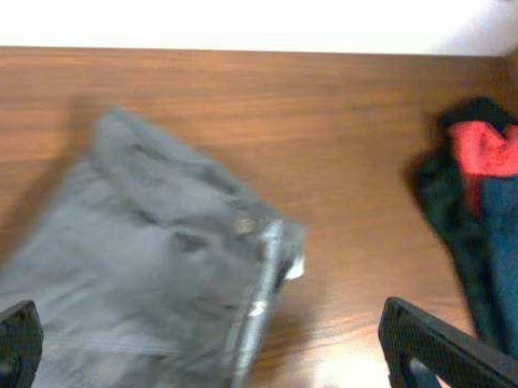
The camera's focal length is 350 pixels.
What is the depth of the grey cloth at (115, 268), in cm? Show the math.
Actual span ≈ 25.5 cm
Opposite edges: (40, 218), (252, 359)
Span in the image = sqrt((252 - 40)^2 + (359 - 218)^2) = 255 px
Distance = focal length * actual span / span in the image = 350 * 25.5 / 255 = 35.0 cm
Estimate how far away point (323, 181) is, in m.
0.492
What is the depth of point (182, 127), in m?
0.452
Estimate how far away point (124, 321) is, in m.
0.333
